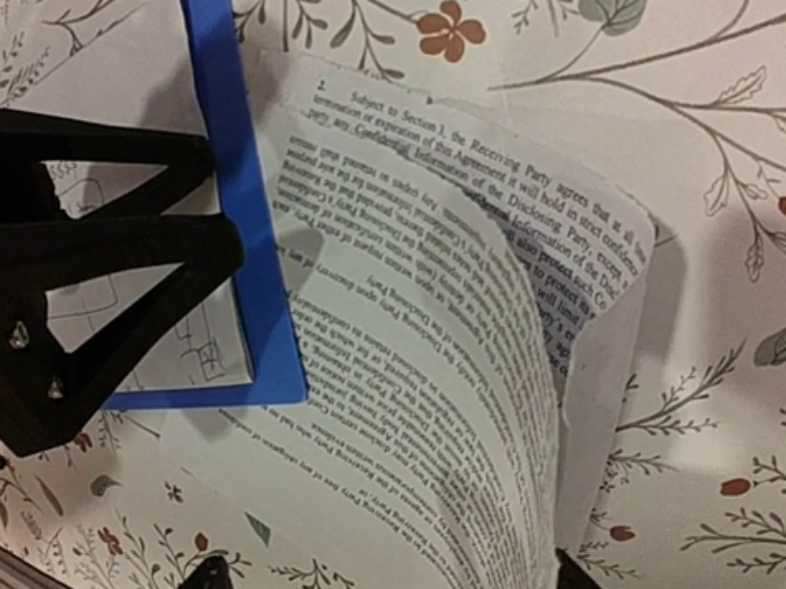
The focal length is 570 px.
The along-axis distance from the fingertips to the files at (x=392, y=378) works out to 8.1 centimetres.
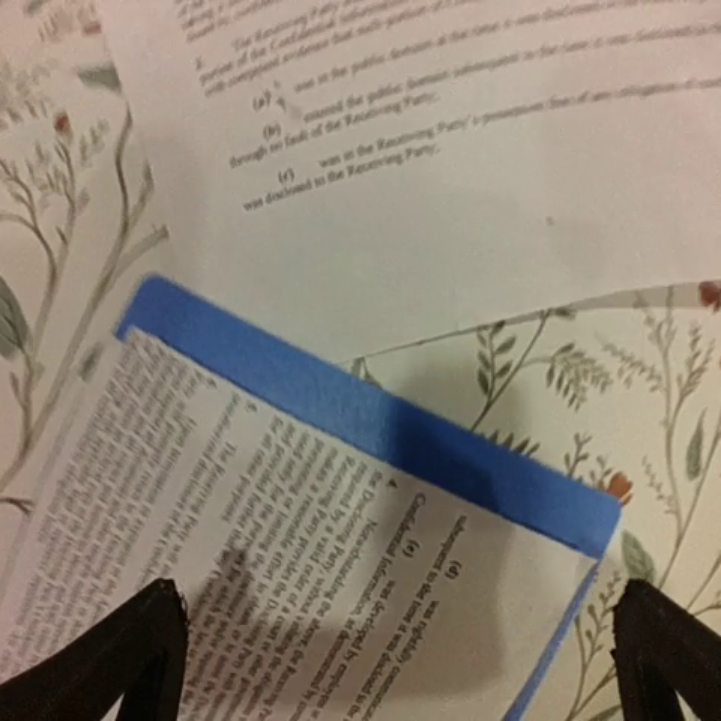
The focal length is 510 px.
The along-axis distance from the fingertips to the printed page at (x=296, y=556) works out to 3.2 centimetres.
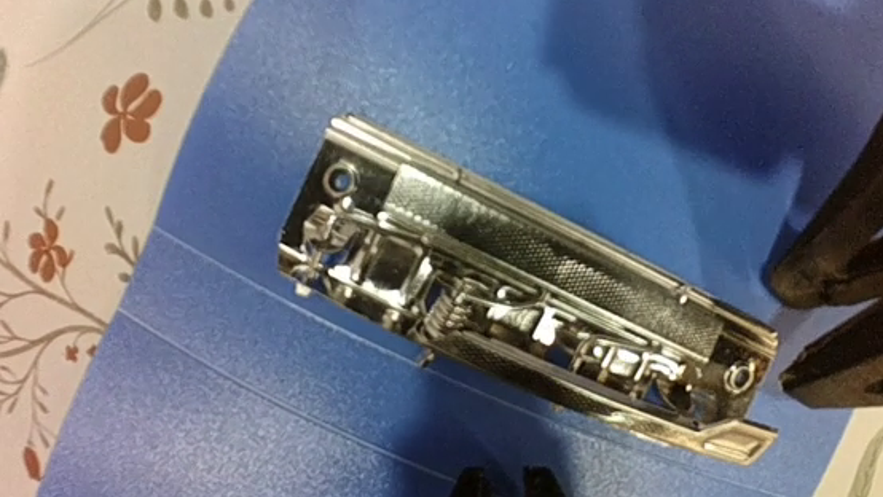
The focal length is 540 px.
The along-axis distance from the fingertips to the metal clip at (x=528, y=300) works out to 1.7 centimetres.
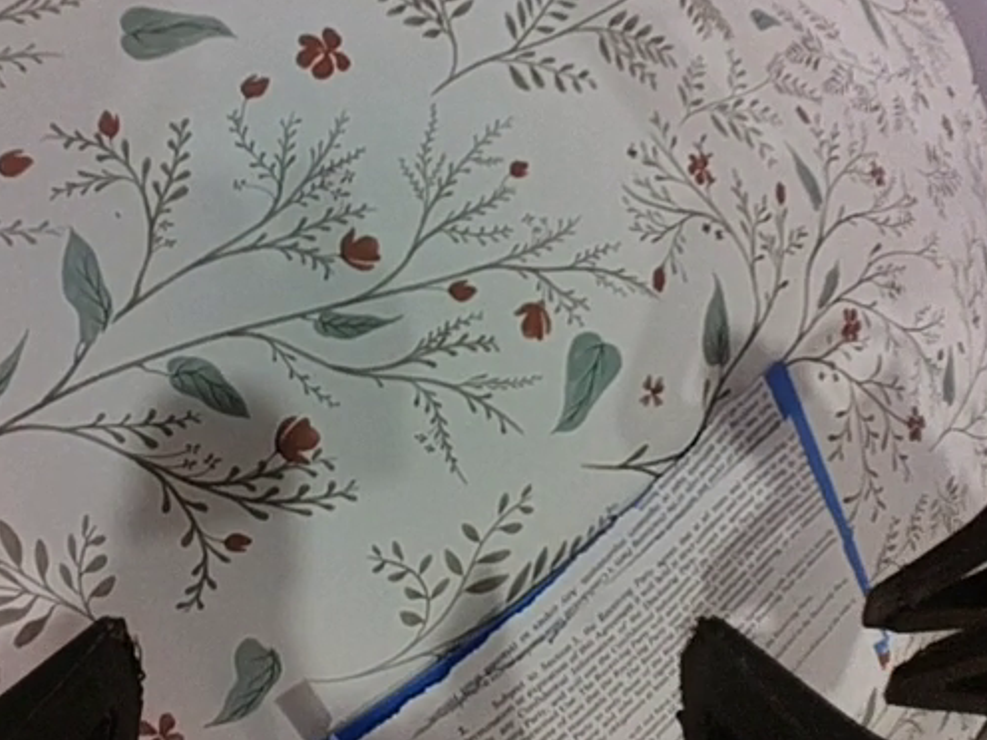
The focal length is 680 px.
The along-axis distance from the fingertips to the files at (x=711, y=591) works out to 8.6 centimetres.
